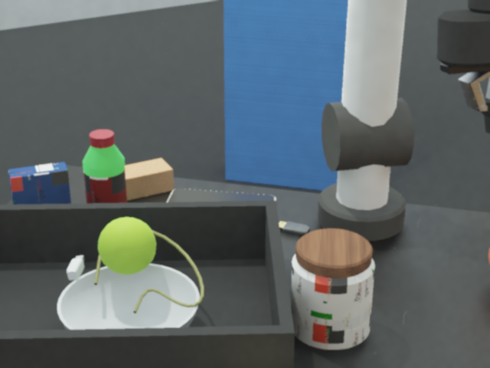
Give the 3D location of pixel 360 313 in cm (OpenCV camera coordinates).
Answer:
(11.6, 12.9, 88.5)

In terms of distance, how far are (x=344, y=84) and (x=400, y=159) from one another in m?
0.12

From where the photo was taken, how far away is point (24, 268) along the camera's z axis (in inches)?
40.77

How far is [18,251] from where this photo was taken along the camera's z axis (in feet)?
3.41

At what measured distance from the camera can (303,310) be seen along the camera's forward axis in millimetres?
888

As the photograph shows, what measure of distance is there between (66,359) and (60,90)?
8.525ft

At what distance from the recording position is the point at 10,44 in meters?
3.79

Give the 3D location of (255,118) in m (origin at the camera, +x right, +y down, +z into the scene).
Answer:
(0.029, -0.186, 2.505)

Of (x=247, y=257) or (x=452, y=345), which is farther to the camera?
(x=247, y=257)

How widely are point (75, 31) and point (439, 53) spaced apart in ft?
11.32

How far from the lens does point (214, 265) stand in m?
1.04

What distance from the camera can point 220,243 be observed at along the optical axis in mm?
1044

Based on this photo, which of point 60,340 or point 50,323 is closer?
point 60,340

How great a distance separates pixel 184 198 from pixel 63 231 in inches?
8.13

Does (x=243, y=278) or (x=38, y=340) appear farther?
(x=243, y=278)

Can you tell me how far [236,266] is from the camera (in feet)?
3.41

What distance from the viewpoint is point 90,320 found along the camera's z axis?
0.93 m
